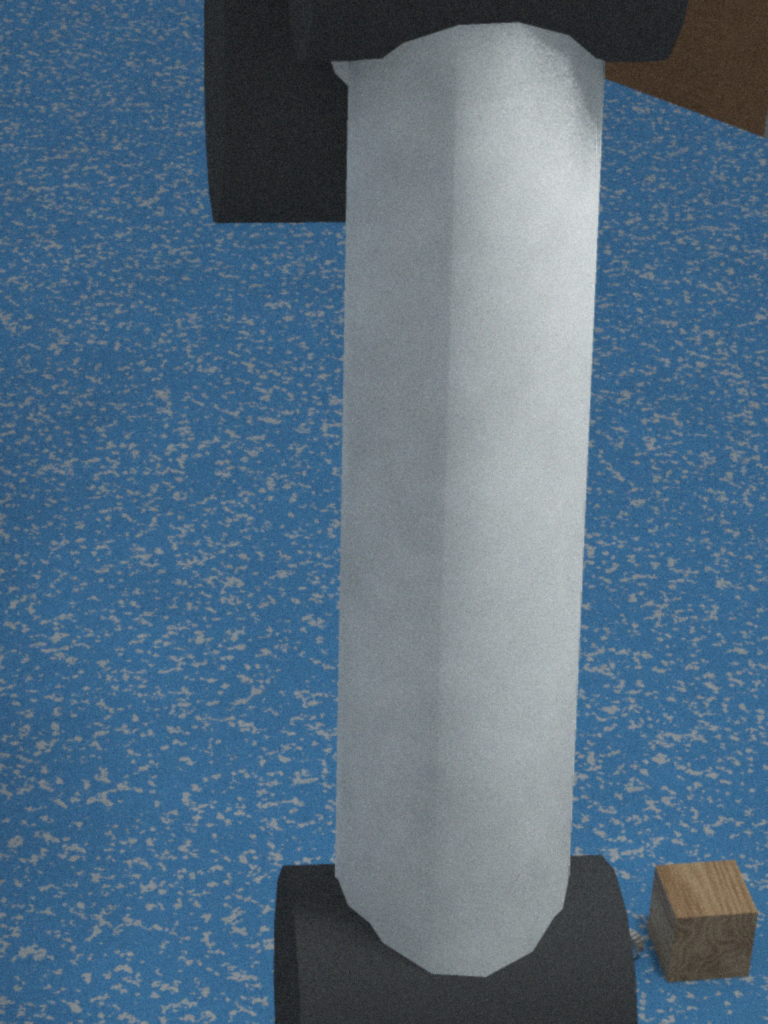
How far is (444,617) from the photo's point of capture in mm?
922

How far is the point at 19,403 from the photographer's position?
1619 mm

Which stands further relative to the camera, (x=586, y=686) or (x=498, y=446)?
(x=586, y=686)

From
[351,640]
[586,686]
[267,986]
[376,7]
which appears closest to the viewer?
[376,7]

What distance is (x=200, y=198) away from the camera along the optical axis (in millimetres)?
1851

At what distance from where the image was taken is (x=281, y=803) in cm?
132.3

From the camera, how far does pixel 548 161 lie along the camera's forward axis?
88.4 centimetres

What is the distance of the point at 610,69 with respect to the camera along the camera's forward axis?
9.621ft

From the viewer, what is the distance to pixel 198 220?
182.4 cm

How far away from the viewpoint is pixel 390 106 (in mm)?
883

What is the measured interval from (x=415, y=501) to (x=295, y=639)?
1.730 ft

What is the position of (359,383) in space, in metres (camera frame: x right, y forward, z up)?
(-0.008, 0.919, 0.040)

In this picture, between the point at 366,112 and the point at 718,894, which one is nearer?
the point at 366,112

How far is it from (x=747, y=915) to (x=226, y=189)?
0.433m

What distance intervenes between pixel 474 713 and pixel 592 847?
389 mm

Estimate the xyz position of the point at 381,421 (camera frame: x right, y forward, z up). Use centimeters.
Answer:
(-0.1, 91.4, 2.8)

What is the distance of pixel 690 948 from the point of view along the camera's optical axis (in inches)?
48.13

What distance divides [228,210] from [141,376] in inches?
27.40

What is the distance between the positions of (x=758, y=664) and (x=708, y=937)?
24.4 centimetres

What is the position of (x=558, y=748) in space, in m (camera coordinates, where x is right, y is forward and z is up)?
(0.057, 0.955, -0.077)

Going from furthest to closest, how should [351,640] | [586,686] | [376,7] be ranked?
1. [586,686]
2. [351,640]
3. [376,7]

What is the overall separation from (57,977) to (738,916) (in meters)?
0.283
